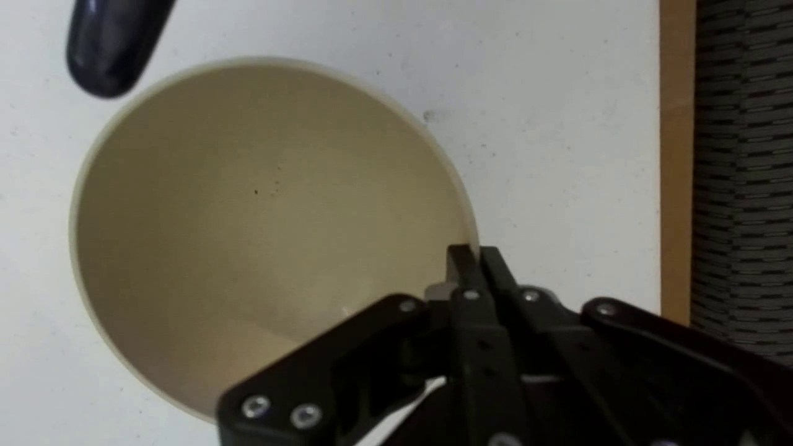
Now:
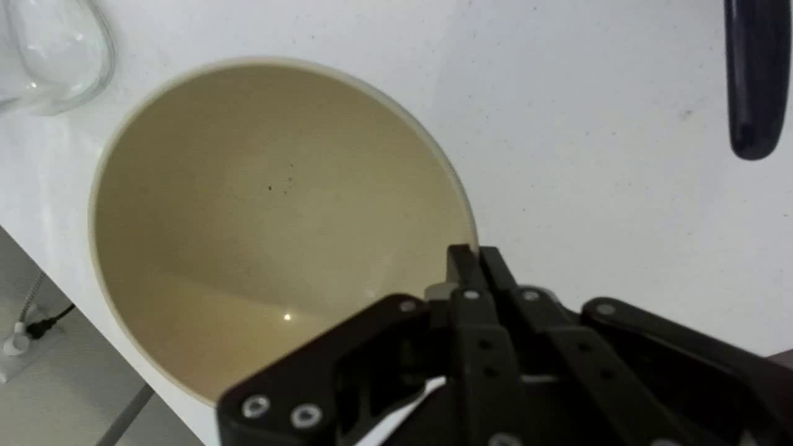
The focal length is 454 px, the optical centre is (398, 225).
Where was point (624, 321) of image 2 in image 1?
on the gripper
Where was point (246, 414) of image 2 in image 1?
on the gripper
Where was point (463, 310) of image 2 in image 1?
on the gripper
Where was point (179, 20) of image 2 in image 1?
out of view
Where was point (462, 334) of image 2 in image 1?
on the gripper
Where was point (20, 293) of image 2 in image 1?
out of view
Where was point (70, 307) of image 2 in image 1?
out of view
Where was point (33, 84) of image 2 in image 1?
out of view
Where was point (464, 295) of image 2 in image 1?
on the gripper
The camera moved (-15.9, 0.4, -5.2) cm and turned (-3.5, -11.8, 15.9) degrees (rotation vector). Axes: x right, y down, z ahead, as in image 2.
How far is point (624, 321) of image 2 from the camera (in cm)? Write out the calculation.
In image 1: it moves with the camera, so can't triangulate
Depth: about 11.5 cm
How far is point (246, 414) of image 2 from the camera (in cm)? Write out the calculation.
In image 1: it moves with the camera, so can't triangulate
Depth: about 8.2 cm
